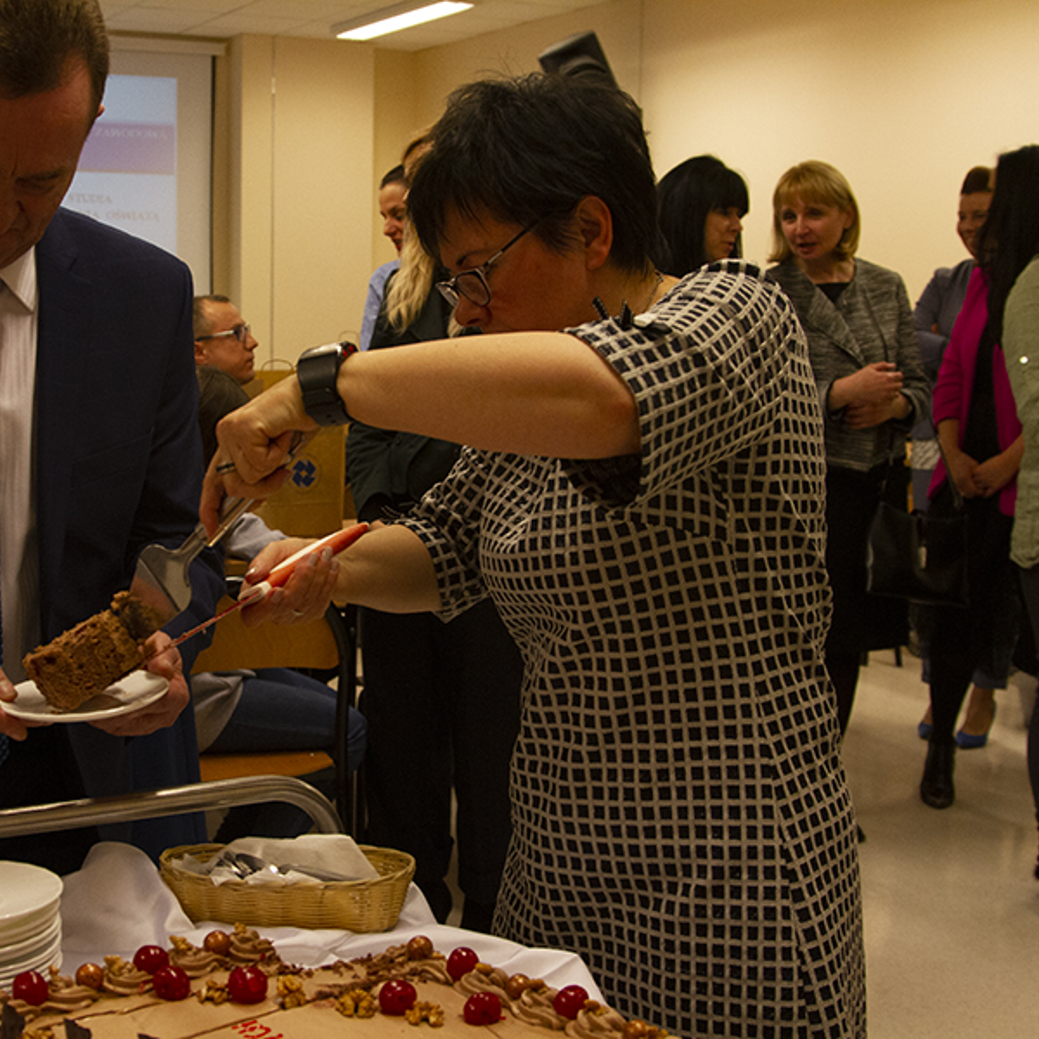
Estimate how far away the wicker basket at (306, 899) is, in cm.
132.1
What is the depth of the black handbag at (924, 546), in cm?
365.2
